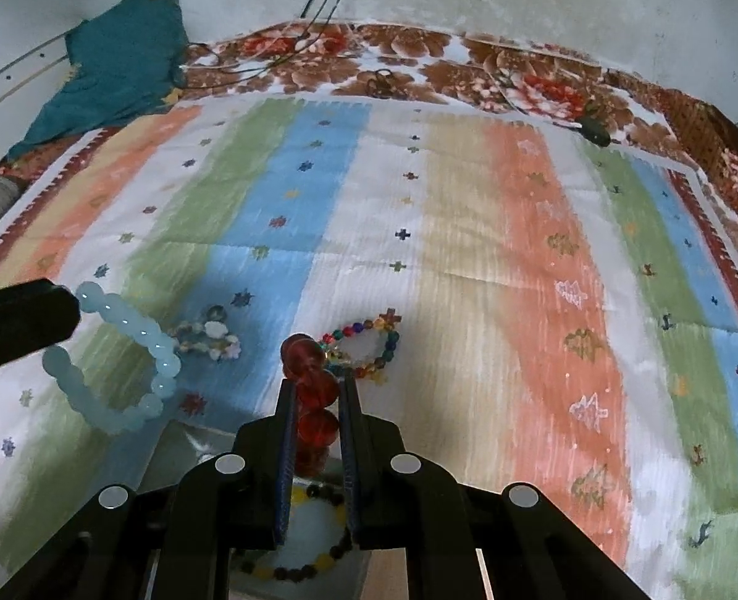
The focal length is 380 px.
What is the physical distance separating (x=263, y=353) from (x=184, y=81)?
77.6cm

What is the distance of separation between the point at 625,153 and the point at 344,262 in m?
0.604

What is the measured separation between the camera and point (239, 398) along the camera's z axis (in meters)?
0.284

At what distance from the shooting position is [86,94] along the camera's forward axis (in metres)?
0.607

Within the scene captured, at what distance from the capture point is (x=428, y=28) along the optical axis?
0.730 m

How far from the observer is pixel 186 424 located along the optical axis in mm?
207

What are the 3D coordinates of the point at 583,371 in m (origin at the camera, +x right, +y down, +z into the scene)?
(0.197, 0.063, 0.302)

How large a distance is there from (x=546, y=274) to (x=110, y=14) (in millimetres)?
1280

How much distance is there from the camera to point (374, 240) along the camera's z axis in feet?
1.296

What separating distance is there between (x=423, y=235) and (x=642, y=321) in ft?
0.879

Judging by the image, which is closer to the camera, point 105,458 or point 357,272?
point 105,458

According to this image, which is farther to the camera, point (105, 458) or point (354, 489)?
point (105, 458)

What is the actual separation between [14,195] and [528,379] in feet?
2.896

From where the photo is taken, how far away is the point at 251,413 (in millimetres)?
277

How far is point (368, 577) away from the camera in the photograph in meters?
0.200

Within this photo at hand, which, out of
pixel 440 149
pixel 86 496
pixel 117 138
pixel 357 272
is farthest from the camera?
pixel 117 138

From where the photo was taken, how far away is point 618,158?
1.803 ft

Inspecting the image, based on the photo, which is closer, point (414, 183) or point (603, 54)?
point (414, 183)

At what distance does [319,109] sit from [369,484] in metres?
0.648

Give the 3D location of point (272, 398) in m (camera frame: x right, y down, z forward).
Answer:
(-0.075, 0.078, 0.286)

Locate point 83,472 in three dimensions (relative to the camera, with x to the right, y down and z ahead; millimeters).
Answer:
(-228, 143, 221)

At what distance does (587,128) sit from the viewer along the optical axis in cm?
59.2

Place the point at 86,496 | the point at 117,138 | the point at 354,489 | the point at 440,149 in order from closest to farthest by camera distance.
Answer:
1. the point at 354,489
2. the point at 86,496
3. the point at 440,149
4. the point at 117,138
